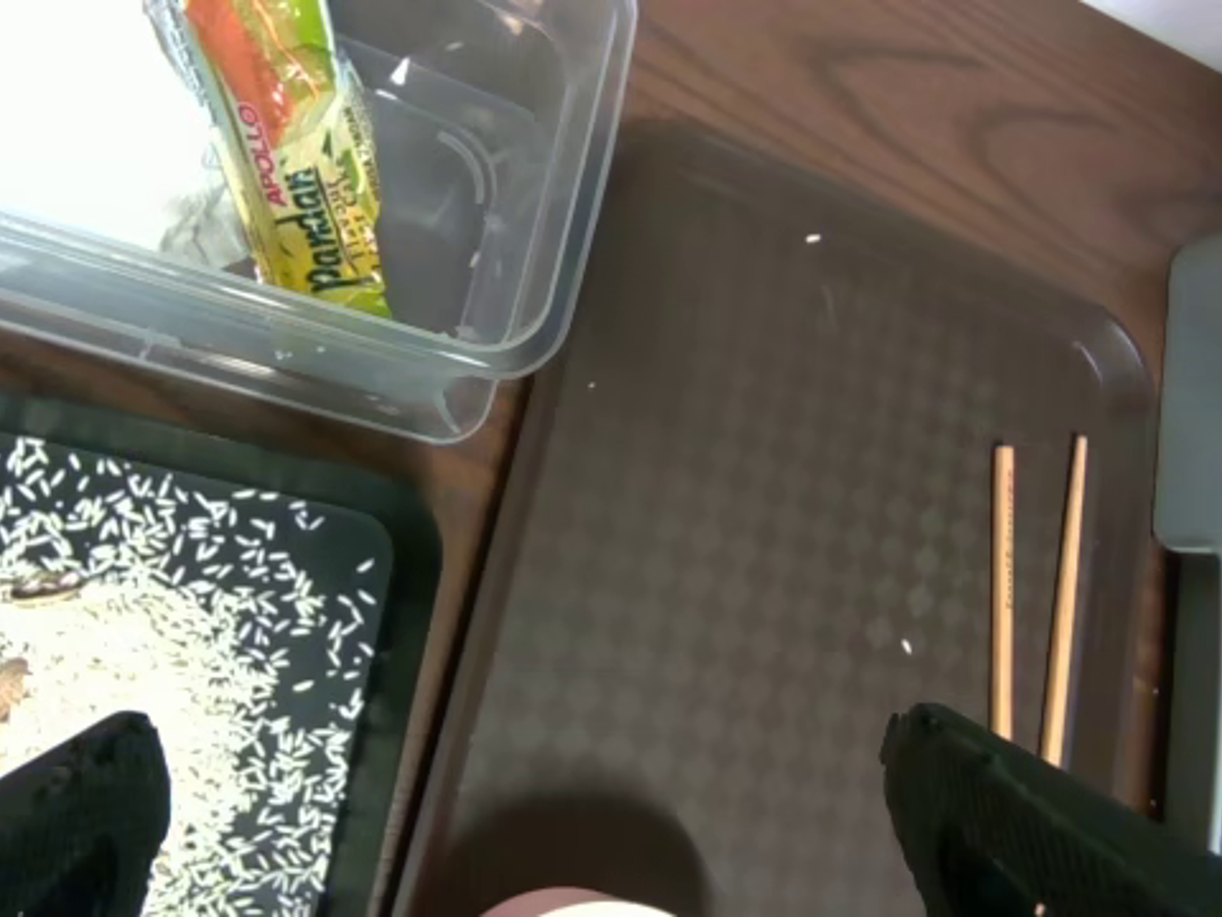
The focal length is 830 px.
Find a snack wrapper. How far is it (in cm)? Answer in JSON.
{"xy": [255, 59], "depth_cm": 25.7}
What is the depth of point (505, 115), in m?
0.330
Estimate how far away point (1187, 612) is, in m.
0.385
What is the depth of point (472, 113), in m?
0.327
